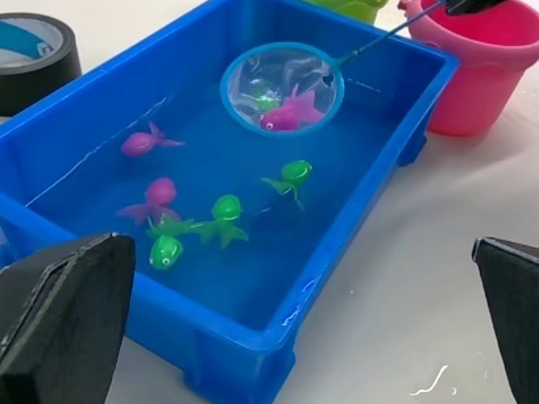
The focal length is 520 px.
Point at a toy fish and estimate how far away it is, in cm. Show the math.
Position in the image: (168, 249)
Edges: (154, 268), (174, 237)
Apparent span = sqrt((174 - 154)^2 + (268 - 237)^2) = 37 px
Actual span ≈ 2.0 cm
Distance from the camera = focal length * actual span / apparent span = 520 * 2.0 / 37 = 28.1 cm
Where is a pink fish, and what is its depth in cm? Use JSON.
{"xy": [139, 144], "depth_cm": 34.7}
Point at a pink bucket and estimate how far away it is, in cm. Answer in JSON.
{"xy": [490, 79], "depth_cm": 38.8}
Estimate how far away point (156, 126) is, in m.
0.371
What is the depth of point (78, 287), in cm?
7.1
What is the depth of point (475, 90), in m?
0.400
